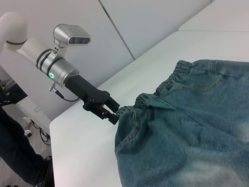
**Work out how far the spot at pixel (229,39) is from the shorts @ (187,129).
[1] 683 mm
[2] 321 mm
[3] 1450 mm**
[2]

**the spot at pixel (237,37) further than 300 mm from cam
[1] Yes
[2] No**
[1]

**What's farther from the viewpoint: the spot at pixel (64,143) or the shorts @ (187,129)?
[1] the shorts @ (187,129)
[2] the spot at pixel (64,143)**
[2]

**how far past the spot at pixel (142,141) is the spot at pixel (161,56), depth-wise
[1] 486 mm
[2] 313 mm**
[2]

